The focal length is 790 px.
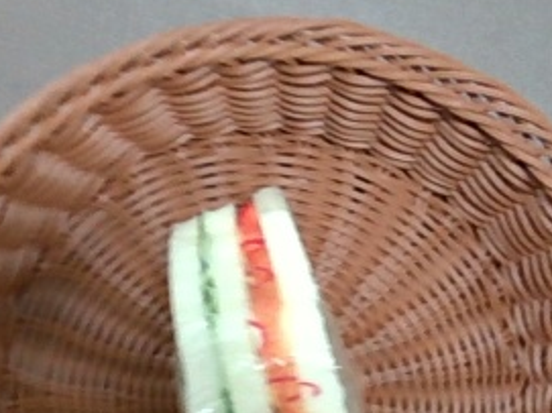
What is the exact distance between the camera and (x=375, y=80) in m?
0.282

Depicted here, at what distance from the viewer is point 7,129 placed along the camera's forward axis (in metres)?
0.273

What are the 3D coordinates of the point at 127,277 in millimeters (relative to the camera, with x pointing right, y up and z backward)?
(-61, -29, -317)

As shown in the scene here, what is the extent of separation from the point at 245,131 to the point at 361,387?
0.114 metres

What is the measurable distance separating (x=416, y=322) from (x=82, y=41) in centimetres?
17.7

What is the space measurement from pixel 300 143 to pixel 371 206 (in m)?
0.038

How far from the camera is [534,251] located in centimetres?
30.7

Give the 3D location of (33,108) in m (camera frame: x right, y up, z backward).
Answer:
(-0.084, 0.034, -0.273)

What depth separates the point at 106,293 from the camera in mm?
316

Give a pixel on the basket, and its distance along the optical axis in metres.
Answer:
(60, 194), 0.301 metres

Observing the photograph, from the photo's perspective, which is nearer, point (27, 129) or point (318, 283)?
point (27, 129)

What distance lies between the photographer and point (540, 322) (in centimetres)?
31.9

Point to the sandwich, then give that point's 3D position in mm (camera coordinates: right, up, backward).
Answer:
(269,399), at (-2, -60, -243)

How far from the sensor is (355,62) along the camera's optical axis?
0.276 m

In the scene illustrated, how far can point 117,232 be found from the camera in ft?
1.037

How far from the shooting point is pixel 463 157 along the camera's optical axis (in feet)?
0.981

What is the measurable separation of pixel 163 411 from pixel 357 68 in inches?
6.15

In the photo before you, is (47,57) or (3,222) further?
(47,57)
